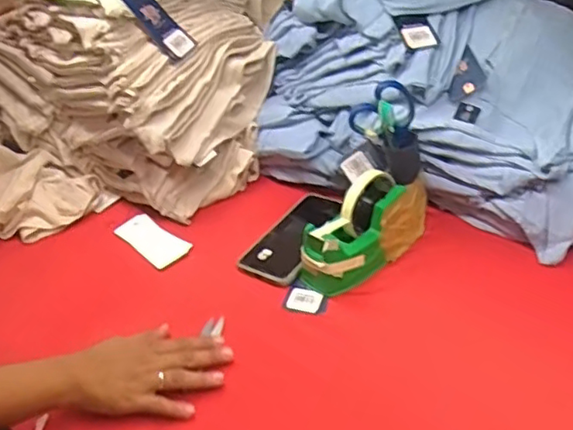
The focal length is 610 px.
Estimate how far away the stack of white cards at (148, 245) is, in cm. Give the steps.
Endpoints: (128, 219), (178, 260)
Physical size ~ 8.7 cm
Size in pixels = sqrt((178 - 128)**2 + (260 - 219)**2) = 65 px
Distance from the camera = focal length * physical size / size in pixels = 610 * 8.7 / 65 = 81.6 cm
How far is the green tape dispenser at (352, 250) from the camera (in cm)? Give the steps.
Endpoints: (304, 285), (420, 176)
Physical size ~ 18.6 cm
Size in pixels = sqrt((420 - 304)**2 + (285 - 176)**2) = 159 px
Distance from the camera = focal length * physical size / size in pixels = 610 * 18.6 / 159 = 71.4 cm
